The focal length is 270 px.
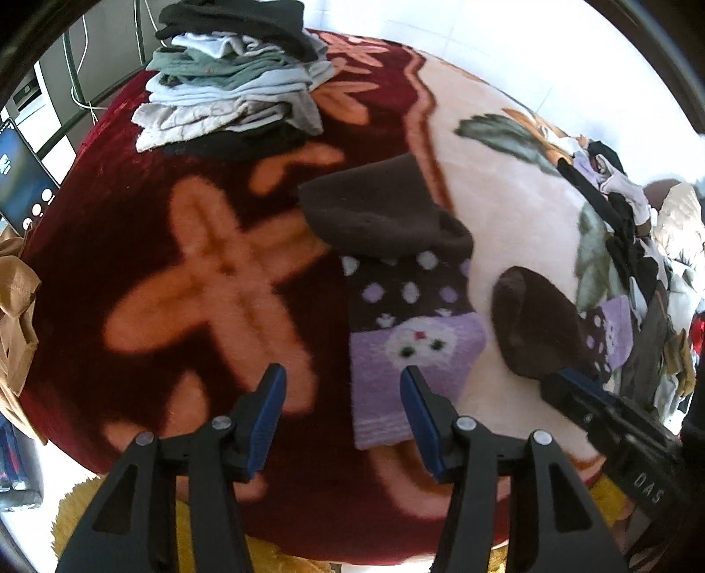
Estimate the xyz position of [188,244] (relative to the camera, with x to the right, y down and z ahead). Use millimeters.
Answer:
(-100, -37, 154)

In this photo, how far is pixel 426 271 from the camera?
6.74 inches

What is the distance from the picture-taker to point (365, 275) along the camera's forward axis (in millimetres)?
163

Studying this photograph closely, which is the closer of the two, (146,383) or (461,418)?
(461,418)

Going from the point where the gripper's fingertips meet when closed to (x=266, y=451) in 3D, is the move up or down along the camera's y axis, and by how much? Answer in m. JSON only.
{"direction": "down", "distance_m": 0.018}

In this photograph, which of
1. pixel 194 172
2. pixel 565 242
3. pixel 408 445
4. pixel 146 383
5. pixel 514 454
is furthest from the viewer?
pixel 565 242

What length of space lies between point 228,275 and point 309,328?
6.1 cm

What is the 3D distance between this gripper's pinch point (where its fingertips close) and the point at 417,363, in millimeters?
43

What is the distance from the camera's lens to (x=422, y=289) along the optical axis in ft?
0.553

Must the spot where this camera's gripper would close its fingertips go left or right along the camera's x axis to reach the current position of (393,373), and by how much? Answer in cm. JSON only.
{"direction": "right", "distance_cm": 2.8}

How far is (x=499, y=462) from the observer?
0.200 ft

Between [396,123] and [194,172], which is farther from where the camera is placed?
[396,123]

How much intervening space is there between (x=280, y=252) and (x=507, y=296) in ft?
0.557

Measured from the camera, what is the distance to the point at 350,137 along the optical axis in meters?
0.210

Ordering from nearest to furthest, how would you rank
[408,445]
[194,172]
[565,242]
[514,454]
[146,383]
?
[514,454] → [146,383] → [408,445] → [194,172] → [565,242]

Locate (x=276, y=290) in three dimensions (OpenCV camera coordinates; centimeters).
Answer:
(-4.0, -0.6, 16.2)

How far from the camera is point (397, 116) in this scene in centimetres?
23.0

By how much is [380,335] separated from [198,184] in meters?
0.170

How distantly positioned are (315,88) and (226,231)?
0.705 feet

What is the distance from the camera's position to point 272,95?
14.3cm

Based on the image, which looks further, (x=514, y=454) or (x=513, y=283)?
(x=513, y=283)

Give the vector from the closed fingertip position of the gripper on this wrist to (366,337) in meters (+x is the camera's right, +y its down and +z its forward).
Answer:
(0.014, -0.014, 0.022)

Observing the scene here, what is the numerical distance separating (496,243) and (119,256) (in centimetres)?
28.8

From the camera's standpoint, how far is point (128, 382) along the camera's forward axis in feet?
0.383

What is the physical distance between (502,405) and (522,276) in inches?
4.06

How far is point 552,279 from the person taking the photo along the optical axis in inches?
7.85

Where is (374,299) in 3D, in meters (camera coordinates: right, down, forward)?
(0.019, -0.001, 0.160)
